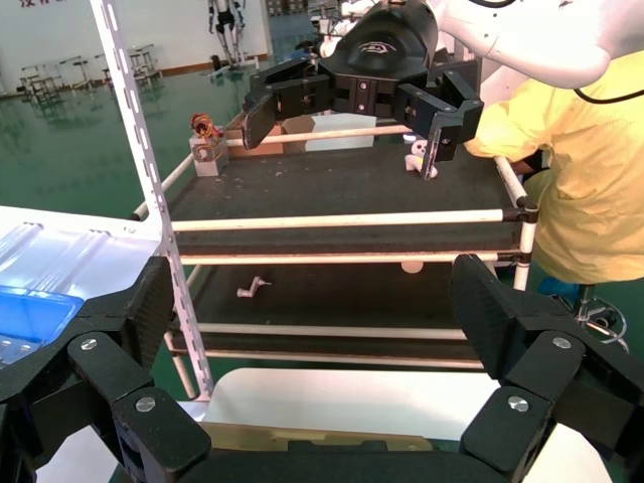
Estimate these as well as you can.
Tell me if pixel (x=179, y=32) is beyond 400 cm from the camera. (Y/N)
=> Y
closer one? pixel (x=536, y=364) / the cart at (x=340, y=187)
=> Between pixel (x=536, y=364) and the cart at (x=340, y=187), the one closer to the camera is pixel (x=536, y=364).
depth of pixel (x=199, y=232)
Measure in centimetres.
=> Pixel (x=199, y=232) sits 123 cm from the camera.
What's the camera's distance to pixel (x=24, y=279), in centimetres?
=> Pixel (x=24, y=279) lies at roughly 56 cm from the camera.
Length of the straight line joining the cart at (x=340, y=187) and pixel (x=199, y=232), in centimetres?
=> As the crow flies, the cart at (x=340, y=187) to pixel (x=199, y=232) is 47 cm.
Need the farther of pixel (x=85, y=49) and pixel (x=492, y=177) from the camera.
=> Out of pixel (x=85, y=49) and pixel (x=492, y=177), the one further from the camera is pixel (x=85, y=49).
